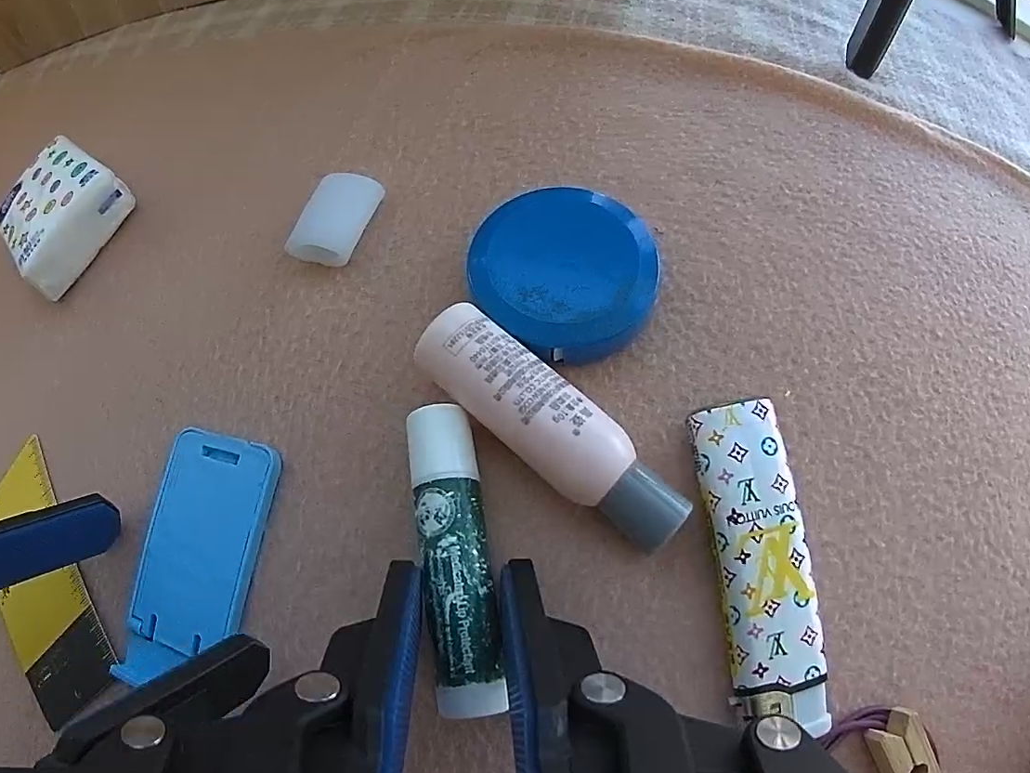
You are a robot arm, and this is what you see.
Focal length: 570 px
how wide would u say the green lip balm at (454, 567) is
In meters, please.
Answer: Just about 0.015 meters.
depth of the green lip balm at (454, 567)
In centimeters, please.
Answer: Maybe 11.8 centimeters.
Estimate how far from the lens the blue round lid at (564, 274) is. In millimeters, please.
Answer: It's 137 millimeters away.
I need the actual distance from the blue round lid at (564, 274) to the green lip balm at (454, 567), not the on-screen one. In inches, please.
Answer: I'd say 3.0 inches.
